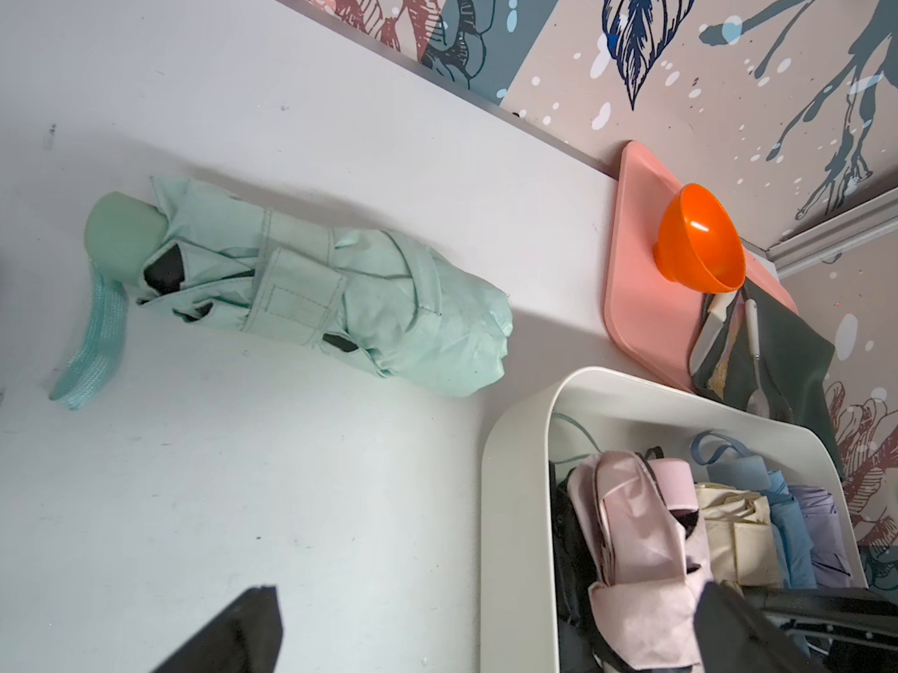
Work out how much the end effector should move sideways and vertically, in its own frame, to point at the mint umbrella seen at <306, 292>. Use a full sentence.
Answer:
The in-plane displacement from the gripper axis to the mint umbrella seen at <306, 292> amounts to 7.9 cm to the left and 2.6 cm up.
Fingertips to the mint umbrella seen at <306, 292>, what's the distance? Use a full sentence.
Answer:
The mint umbrella seen at <306, 292> is located 14.4 cm from the end effector's fingertips.
